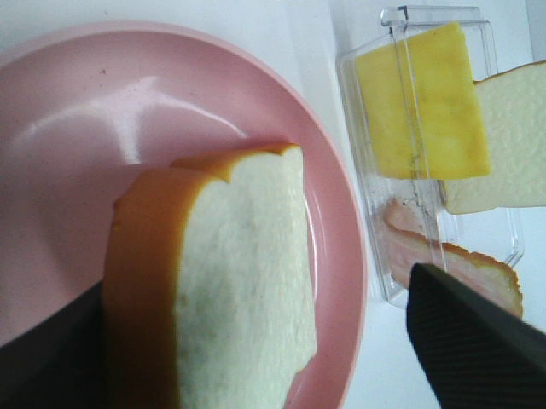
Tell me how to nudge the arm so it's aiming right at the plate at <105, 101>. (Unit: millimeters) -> left by 63; up by 45
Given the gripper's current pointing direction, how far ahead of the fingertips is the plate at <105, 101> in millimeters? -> 64
